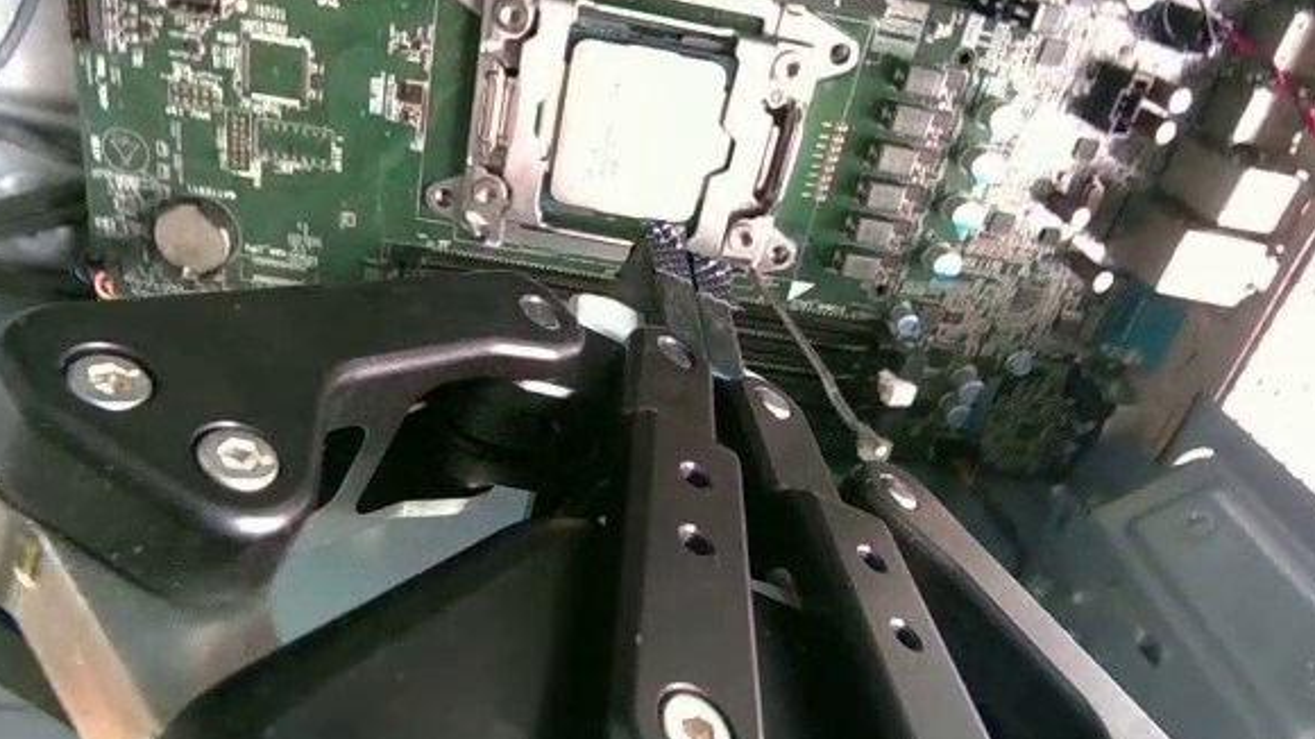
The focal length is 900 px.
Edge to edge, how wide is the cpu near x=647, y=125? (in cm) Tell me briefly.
My estimate is 4.4 cm.
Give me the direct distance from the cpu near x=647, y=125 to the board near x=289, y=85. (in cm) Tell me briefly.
Just about 9.2 cm.
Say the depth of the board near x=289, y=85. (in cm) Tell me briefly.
About 22.9 cm.
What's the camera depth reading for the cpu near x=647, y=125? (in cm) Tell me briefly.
Looks like 22.6 cm.
